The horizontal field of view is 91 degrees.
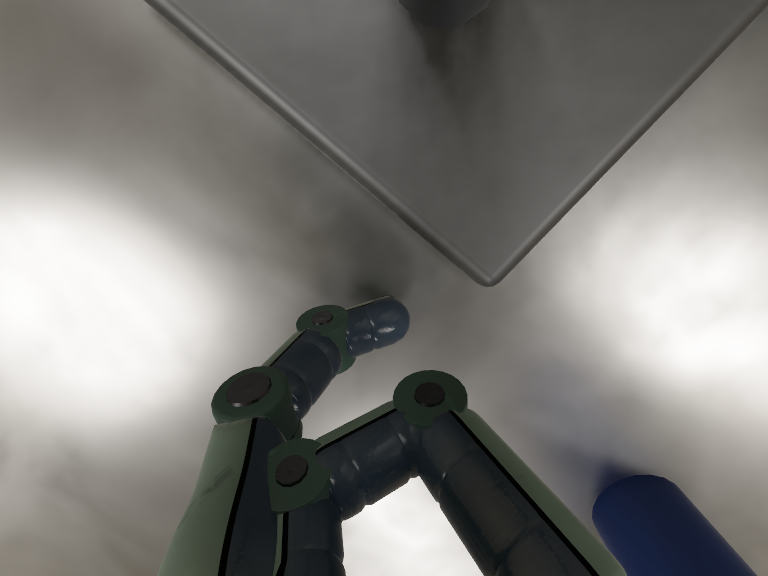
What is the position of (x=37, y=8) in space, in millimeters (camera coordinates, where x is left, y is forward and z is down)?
(74, 80, -60)

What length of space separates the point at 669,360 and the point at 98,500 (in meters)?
0.17

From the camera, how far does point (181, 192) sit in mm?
89

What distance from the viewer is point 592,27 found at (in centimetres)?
6.9

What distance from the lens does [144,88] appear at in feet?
0.27

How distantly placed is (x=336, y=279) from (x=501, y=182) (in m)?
0.04

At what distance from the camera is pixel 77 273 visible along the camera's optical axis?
9.6 centimetres

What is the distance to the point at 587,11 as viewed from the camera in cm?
6.9

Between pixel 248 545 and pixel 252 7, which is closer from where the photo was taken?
pixel 248 545

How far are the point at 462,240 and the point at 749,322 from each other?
0.07m

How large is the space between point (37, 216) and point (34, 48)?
0.04m

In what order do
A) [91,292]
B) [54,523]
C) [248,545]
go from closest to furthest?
[248,545] < [91,292] < [54,523]

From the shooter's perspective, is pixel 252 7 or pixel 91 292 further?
pixel 91 292

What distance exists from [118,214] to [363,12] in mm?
73

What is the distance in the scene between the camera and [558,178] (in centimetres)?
7.7

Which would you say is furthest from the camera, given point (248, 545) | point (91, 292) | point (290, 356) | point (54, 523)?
point (54, 523)

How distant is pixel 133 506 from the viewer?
117 millimetres

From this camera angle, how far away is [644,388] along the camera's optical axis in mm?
98

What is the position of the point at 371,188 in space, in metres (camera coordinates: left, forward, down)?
(0.003, 0.080, -0.021)

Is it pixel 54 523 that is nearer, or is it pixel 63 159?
pixel 63 159

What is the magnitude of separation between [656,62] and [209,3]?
0.09 metres

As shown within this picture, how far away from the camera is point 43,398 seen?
4.23 inches

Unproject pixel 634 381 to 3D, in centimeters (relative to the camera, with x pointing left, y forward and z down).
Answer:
(-6.5, 9.7, 2.4)
